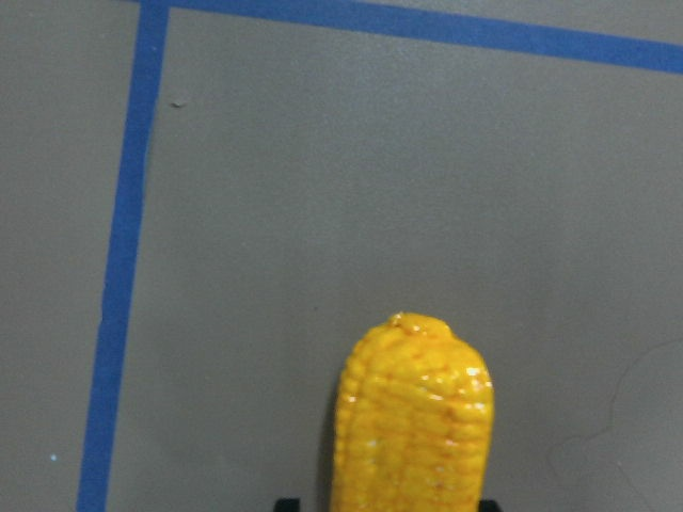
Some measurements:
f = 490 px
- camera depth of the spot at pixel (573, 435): 17.4 centimetres.
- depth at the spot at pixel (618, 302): 17.3 centimetres.
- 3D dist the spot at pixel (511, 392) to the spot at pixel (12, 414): 17.4 centimetres.
